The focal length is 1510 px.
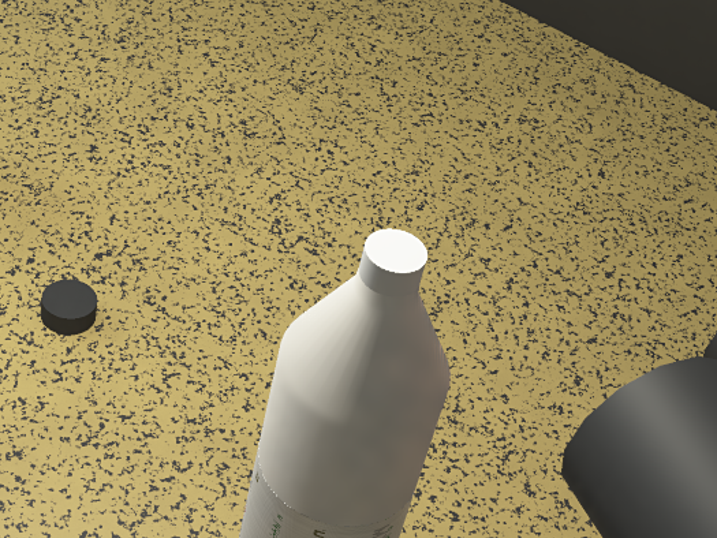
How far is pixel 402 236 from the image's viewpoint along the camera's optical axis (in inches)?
28.20

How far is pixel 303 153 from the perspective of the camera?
124.5cm

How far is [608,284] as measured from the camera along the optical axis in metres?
1.196

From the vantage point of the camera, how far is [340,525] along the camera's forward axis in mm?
781

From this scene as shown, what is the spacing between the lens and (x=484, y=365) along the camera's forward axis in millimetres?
1106

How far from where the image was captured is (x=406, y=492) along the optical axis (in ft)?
2.584

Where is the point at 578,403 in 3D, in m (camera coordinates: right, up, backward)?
(0.159, -0.097, -1.095)

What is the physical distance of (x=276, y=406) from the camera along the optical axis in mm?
762

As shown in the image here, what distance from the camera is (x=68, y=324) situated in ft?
3.424

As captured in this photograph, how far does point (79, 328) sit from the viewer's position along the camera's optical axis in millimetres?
1050

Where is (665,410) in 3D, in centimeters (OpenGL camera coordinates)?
(12.7, -5.8, -62.6)

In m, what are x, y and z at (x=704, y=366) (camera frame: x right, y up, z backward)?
(0.146, -0.041, -0.643)
